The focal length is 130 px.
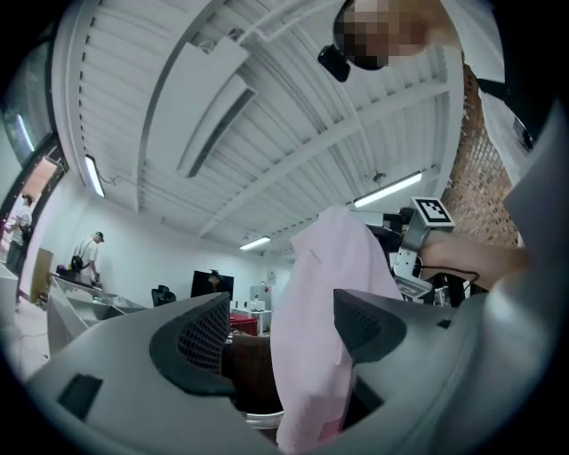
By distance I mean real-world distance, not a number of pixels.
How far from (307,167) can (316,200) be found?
888 millimetres

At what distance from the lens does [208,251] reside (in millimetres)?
3809

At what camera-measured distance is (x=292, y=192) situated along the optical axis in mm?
2475

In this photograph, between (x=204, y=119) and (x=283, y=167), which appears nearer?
(x=204, y=119)

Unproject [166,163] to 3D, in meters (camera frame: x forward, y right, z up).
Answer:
(1.321, -1.493, 0.805)

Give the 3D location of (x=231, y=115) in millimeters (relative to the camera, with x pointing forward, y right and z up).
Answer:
(1008, -477, 1039)

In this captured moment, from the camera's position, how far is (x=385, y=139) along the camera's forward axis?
1417 mm

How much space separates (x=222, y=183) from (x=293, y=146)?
136.0 centimetres

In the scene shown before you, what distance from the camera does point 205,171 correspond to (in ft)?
6.339

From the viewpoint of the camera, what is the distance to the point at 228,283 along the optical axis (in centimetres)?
365.8

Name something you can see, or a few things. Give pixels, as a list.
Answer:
- pink garment (324, 293)

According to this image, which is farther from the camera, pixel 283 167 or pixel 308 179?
pixel 308 179

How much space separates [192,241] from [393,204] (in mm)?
5586

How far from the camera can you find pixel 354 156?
5.736 ft

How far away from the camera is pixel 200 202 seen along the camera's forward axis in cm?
259.7

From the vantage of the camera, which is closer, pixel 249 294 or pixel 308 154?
pixel 308 154

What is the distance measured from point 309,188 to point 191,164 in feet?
6.277

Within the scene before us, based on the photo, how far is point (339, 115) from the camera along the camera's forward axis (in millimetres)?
1245
